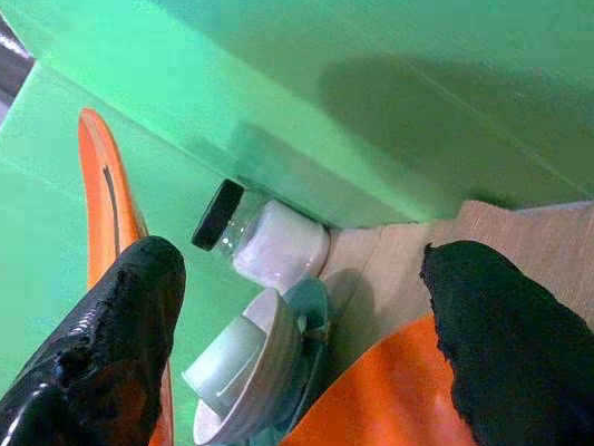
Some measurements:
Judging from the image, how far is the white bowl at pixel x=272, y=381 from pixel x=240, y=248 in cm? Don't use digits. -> twenty-two centimetres
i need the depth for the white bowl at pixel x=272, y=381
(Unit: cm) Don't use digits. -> thirty-eight centimetres
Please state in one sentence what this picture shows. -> The picture shows an orange gripper with black tips near a jar, a bowl containing a pale cup, and a teal dish on a light brown surface with green panels behind it.
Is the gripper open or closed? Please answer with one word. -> Open
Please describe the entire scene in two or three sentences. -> The tilted view shows a light brown, wood-like surface bordered by bright green panels. A clear jar with a black lid and white contents stands near a whitish bowl that holds a pale cup, with a teal dish beside the bowl. Orange gripper fingers with black tips extend into the view from the left and from the lower right.
